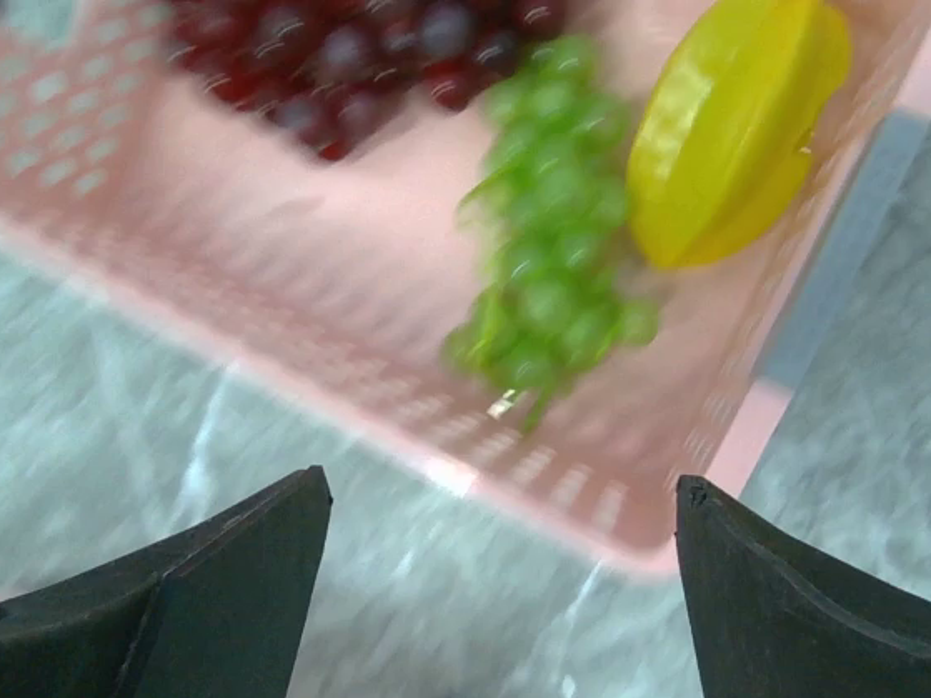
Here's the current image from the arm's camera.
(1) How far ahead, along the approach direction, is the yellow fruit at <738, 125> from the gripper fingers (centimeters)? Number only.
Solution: 12.9
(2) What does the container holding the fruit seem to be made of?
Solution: Pink plastic
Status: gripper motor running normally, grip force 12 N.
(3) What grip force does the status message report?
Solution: 12 N
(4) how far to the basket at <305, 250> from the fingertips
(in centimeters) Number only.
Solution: 19.7
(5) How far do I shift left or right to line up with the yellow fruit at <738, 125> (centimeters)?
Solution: right 7.2
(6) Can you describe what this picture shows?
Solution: A pink basket holding dark red grapes, green grapes and a yellow star fruit sits on a grey-green marbled surface, with two dark gripper fingers in the foreground.
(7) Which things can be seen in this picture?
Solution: Basket, red grapes, green grapes, yellow star fruit, gripper fingers
